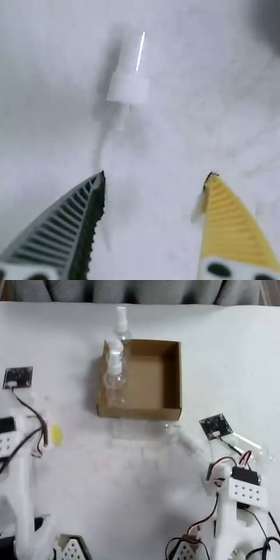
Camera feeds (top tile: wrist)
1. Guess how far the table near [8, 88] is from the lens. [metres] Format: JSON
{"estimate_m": 0.163}
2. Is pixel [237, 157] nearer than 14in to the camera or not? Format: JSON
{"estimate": true}
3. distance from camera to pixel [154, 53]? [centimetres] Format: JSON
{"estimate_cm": 16.2}
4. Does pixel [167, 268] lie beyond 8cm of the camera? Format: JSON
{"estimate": true}
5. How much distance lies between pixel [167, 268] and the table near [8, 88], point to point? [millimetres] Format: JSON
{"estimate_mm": 159}
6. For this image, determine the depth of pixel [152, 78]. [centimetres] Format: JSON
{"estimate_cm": 16.4}
